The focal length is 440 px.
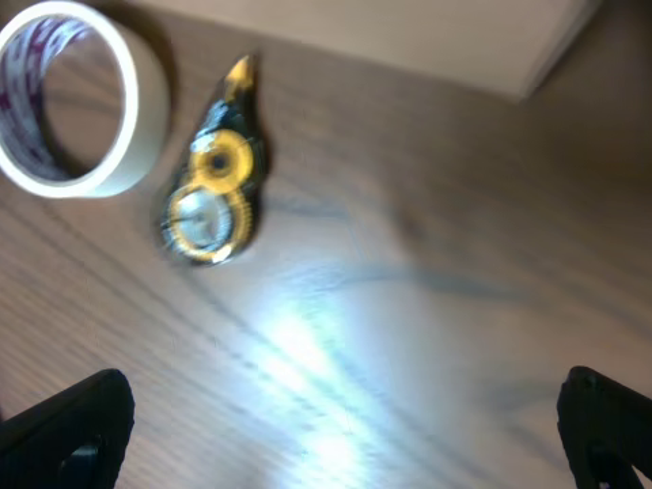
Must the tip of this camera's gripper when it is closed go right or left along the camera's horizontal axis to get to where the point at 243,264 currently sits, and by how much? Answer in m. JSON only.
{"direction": "left", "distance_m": 0.043}

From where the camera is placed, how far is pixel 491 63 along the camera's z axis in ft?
0.58

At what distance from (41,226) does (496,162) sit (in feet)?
0.78

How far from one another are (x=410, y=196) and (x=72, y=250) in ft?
0.60

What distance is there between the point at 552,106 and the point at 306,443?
18.7 cm

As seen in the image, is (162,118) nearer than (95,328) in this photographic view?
Yes

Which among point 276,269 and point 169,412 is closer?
point 276,269

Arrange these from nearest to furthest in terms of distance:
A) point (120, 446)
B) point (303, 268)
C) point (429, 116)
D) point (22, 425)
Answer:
point (22, 425) < point (120, 446) < point (429, 116) < point (303, 268)

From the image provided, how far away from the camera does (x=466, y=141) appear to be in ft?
0.60

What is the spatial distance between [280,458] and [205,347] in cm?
6.7

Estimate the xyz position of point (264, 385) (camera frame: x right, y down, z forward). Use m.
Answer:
(-0.030, 0.069, 0.218)

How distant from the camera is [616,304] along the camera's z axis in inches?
6.84

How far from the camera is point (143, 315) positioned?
0.23 metres

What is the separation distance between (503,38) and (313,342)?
0.16 meters

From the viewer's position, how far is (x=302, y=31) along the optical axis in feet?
0.65

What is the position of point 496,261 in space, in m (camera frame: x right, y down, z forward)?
(0.073, 0.007, 0.184)

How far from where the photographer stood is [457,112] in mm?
183

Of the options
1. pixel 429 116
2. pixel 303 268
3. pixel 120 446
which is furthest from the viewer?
pixel 303 268

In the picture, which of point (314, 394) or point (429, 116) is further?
point (314, 394)

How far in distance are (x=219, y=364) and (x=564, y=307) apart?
16.2 cm

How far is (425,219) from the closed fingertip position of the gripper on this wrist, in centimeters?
11.3

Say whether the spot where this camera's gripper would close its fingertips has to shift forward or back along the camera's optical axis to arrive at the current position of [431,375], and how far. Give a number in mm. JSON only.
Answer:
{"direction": "forward", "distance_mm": 101}

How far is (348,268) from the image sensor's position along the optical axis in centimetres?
20.1

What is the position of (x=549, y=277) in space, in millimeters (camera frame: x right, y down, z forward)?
(93, 14, 179)

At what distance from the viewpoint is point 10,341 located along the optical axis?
25.8 cm

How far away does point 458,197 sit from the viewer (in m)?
0.19

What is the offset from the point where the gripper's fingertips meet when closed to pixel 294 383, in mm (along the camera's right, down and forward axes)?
(-18, 33, 119)
